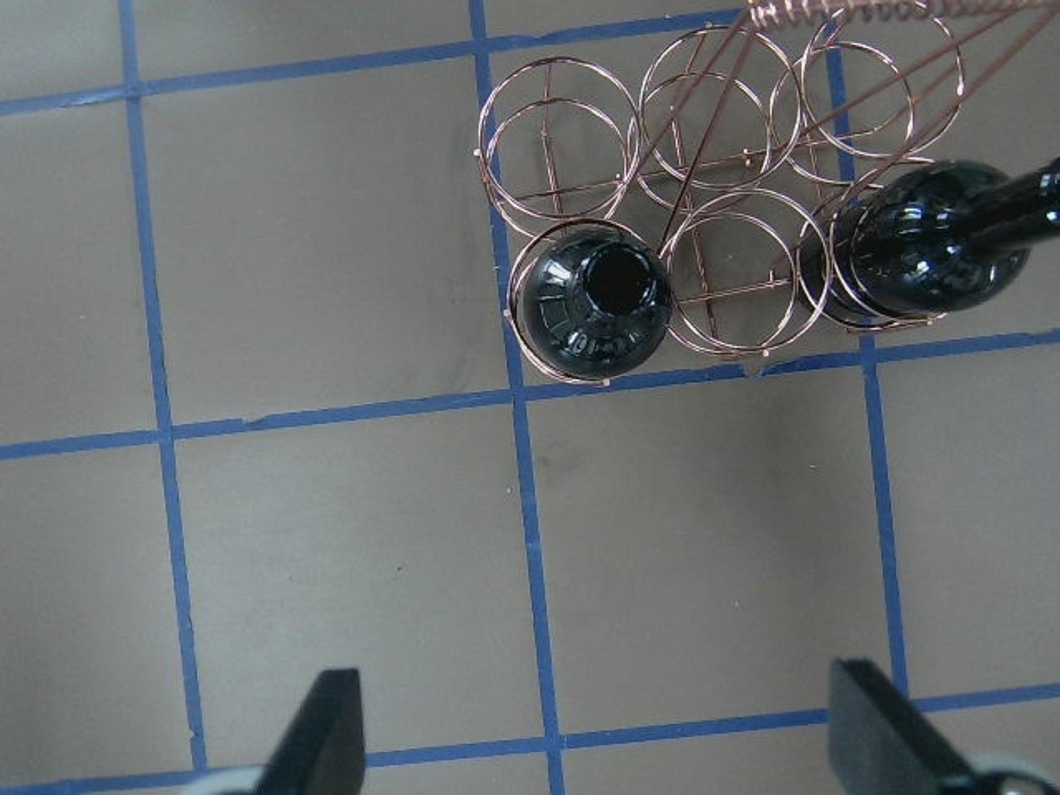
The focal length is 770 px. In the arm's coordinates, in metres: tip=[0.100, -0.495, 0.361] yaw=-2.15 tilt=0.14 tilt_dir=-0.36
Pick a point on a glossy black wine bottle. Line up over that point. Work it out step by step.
Glossy black wine bottle: at (933, 244)
Going straight down, the gripper lands at: (571, 508)
Error right in the image ≈ 0.165 m
Error up in the image ≈ 0.134 m
Image right, in the arm's axes = (cos(yaw), sin(yaw)) = (cos(-2.15), sin(-2.15)) = (-0.547, -0.837)
Image up, in the arm's axes = (-sin(yaw), cos(yaw)) = (0.837, -0.547)
Move = error right × image right + error up × image up = 0.165 × (-0.547, -0.837) + 0.134 × (0.837, -0.547) = (0.022, -0.211) m
Goal = tip + move = (0.100, -0.495) + (0.022, -0.211) = (0.122, -0.706) m
Distance to move = √(0.022² + (-0.211)²) = 0.212 m
Already lined up (within 0.02 m)? 0.212 ≥ 0.02, so no
